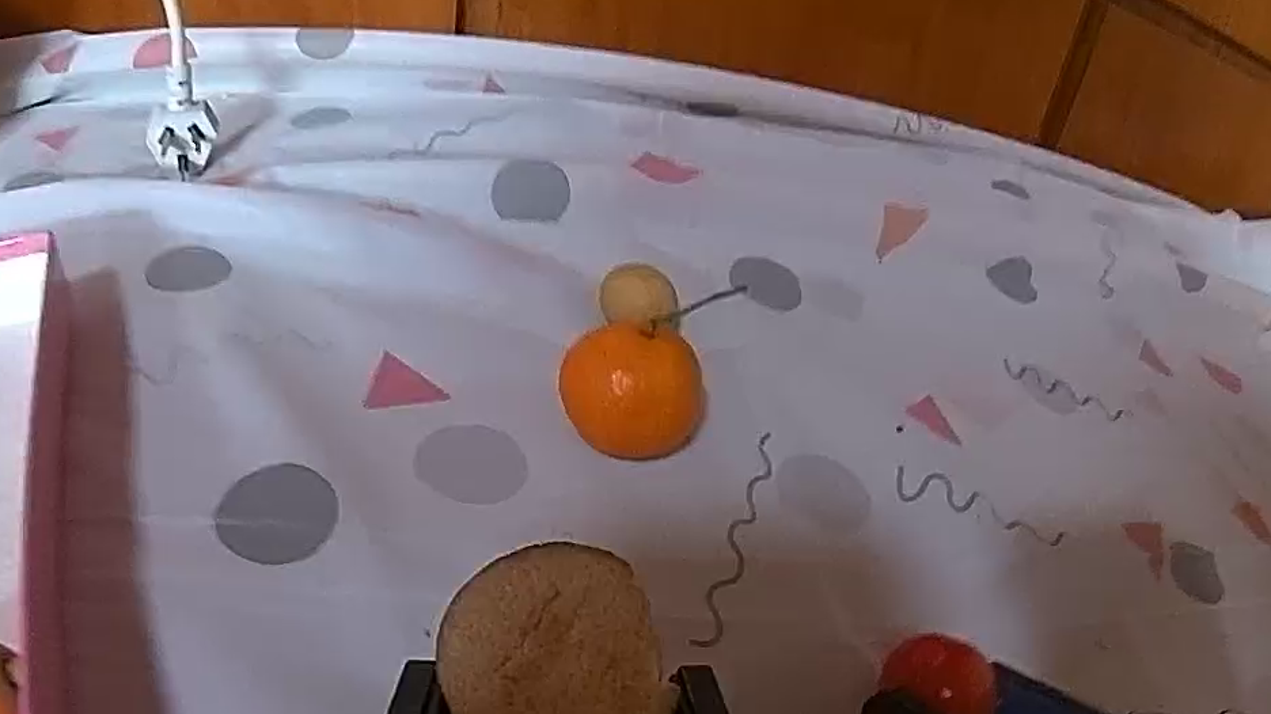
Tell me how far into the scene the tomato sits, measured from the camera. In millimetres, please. About 168 millimeters
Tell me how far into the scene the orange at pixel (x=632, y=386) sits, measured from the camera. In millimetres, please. About 217 millimeters
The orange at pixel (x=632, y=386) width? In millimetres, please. About 39 millimeters
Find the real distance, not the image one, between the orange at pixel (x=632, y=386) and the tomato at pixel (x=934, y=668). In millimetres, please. About 104 millimeters
